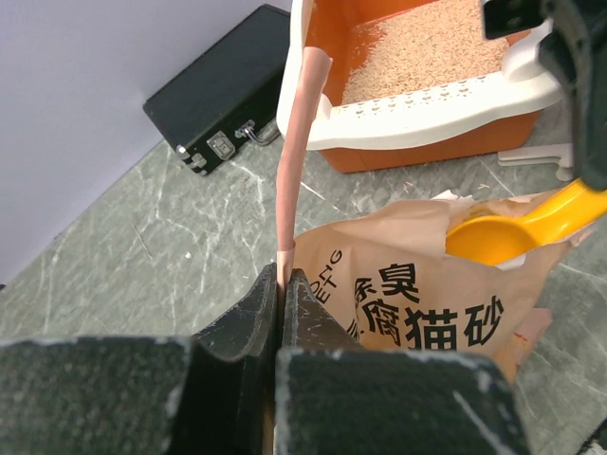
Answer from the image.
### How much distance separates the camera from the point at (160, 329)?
18.6 inches from the camera.

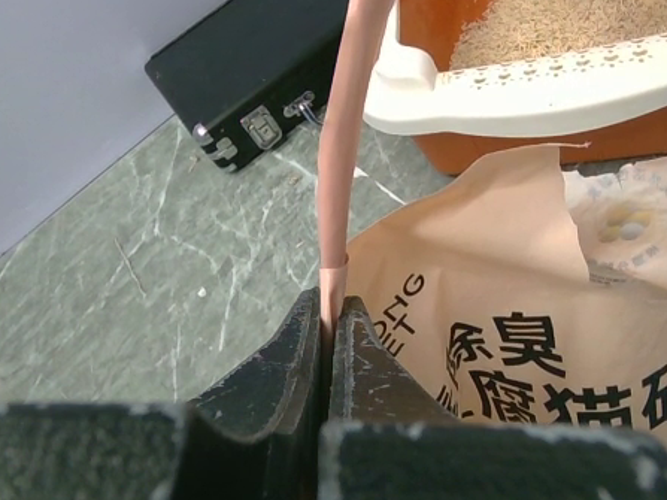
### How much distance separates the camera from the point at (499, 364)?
7.0 inches from the camera.

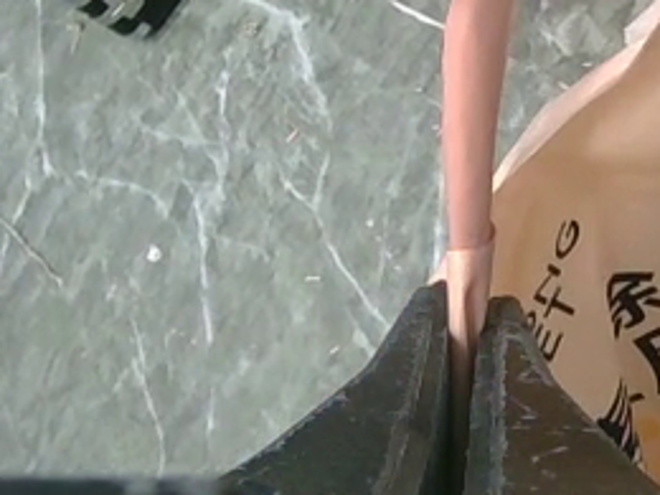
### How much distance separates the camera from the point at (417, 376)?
4.2 inches from the camera.

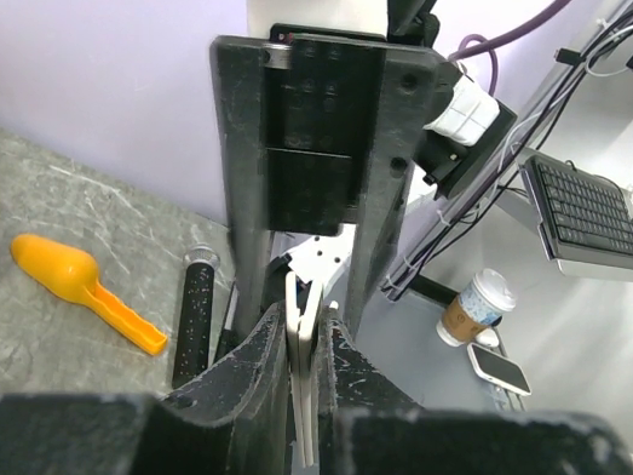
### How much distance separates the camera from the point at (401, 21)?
9.6 inches from the camera.

